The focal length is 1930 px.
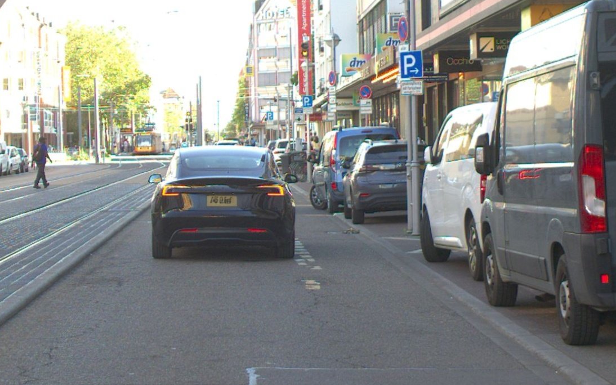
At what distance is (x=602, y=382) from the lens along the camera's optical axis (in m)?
12.1

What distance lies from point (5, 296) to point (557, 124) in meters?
5.60

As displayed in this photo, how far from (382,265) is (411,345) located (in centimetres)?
845

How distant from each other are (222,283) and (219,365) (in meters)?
7.08

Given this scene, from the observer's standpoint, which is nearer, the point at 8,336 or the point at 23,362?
the point at 23,362

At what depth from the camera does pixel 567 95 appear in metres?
13.3

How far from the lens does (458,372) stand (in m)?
12.7

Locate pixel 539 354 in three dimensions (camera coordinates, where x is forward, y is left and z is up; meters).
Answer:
(13.86, -1.66, -1.15)

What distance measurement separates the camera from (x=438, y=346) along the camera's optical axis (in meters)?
14.3

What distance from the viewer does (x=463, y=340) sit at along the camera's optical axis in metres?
14.7

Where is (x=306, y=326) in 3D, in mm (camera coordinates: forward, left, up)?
(15596, 17, -1079)

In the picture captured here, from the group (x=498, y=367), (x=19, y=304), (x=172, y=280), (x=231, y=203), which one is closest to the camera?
(x=498, y=367)

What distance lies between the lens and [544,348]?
46.5ft

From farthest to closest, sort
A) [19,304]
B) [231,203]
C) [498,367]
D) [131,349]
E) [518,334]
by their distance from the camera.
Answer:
1. [231,203]
2. [19,304]
3. [518,334]
4. [131,349]
5. [498,367]

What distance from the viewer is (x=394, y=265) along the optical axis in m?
22.8

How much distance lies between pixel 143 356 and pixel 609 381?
11.2ft

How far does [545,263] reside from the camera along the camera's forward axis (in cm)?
1518

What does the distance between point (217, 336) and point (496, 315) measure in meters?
3.03

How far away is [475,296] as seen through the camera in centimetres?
1849

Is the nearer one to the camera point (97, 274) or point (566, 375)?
point (566, 375)

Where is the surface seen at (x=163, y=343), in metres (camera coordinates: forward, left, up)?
(14.40, 1.08, -1.12)

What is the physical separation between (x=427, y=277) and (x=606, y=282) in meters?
8.42
